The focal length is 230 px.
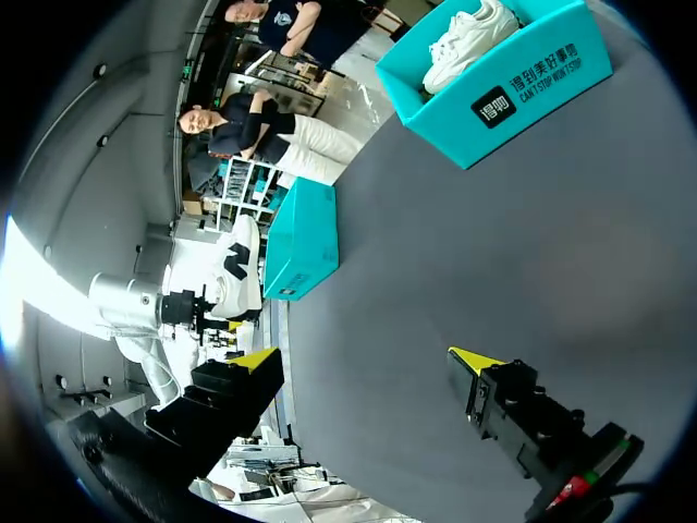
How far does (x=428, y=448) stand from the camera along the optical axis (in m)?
0.294

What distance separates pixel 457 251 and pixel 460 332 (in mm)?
123

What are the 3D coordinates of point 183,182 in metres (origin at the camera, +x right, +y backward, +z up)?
(-3.912, -3.503, 1.841)

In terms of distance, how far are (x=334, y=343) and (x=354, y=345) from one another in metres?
0.098

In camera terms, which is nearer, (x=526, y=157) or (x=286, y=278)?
(x=526, y=157)

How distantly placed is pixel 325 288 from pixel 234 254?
0.984 feet

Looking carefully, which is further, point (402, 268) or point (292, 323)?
point (292, 323)

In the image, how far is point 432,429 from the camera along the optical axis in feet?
0.983

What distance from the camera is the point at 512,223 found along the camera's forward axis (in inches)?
10.17

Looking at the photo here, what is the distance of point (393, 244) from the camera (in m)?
0.457

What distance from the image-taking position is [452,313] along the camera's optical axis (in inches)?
12.68

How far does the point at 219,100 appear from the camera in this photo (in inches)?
116.07

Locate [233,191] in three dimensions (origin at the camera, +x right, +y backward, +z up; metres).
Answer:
(-2.291, -3.341, 1.336)

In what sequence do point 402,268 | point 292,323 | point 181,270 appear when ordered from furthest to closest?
point 181,270 → point 292,323 → point 402,268

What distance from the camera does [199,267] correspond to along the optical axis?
148.85 inches

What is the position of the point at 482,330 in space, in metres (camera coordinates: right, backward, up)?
(0.160, -0.276, -0.085)

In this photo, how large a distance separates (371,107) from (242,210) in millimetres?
3212

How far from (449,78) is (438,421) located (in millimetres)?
599

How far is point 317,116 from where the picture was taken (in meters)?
4.263

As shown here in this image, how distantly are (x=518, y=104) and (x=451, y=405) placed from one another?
44.6 cm

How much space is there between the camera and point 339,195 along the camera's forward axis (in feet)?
2.332

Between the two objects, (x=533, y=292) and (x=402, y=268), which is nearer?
(x=533, y=292)

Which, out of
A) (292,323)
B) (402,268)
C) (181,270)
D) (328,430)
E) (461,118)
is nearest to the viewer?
(461,118)
